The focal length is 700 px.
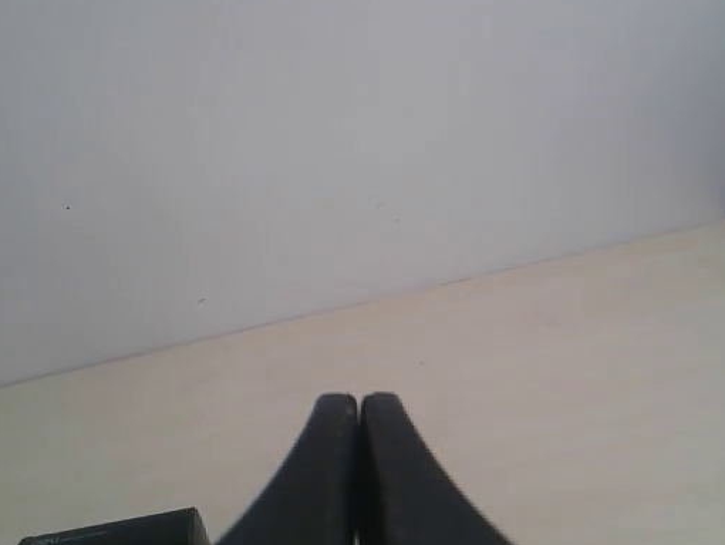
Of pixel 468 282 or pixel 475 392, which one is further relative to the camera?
pixel 468 282

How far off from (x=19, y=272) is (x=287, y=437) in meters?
0.294

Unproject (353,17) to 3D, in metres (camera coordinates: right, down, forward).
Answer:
(-0.007, -0.202, 0.551)

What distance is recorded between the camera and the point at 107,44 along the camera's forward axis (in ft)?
1.757

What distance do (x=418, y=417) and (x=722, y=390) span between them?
0.206m

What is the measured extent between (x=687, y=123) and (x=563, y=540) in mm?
419

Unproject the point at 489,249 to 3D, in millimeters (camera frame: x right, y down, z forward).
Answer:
(123, -22, 680)

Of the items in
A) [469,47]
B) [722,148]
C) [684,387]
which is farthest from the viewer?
[722,148]

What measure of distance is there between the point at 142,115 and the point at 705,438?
470mm

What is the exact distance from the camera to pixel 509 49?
0.582m

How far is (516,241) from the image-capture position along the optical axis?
0.679 m

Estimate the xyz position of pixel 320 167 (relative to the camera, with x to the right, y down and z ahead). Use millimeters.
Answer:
(-37, -92, 611)

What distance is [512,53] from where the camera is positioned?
584mm

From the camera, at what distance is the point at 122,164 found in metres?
0.586

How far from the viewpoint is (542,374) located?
535mm

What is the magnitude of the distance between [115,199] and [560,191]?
0.402 metres

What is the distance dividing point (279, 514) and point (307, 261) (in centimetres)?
58.0

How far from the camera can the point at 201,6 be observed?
531 millimetres

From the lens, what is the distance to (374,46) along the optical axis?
565 millimetres

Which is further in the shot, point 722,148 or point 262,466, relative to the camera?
point 722,148

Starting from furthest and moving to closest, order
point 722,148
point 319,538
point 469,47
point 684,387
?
1. point 722,148
2. point 469,47
3. point 684,387
4. point 319,538

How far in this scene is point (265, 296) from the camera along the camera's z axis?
671 mm
